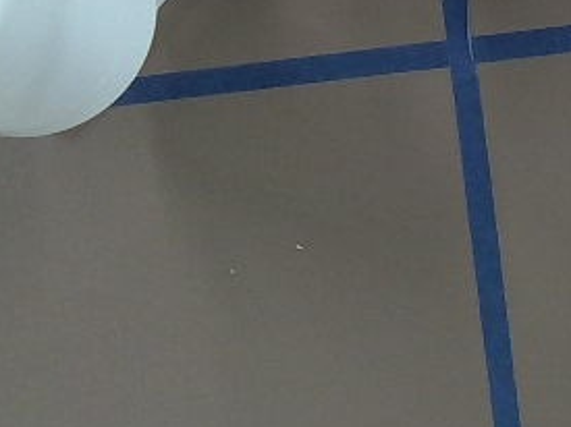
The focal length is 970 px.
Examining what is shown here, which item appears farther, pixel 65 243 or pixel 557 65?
pixel 65 243

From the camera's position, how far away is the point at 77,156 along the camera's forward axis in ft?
1.185

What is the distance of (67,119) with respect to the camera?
0.267 meters

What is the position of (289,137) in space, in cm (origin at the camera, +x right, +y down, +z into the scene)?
(0.2, -2.8, 35.3)

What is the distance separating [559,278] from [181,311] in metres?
0.138

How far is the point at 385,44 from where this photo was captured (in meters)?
0.347

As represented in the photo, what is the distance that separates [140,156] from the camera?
35.9 centimetres

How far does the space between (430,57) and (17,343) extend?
182 mm

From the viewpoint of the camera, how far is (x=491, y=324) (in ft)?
1.143

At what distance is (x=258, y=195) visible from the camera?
13.97 inches

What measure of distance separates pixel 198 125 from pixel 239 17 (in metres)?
0.042

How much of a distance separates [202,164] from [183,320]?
0.057 meters

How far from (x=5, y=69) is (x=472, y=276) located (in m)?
0.191

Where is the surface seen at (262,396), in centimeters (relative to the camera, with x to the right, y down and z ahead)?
(-0.8, 6.7, 35.9)

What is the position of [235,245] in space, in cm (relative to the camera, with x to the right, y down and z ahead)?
(-1.8, 1.2, 35.7)

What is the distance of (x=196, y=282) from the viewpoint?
1.179ft

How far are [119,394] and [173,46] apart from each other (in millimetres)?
128

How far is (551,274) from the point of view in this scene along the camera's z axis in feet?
1.131

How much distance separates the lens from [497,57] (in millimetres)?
342
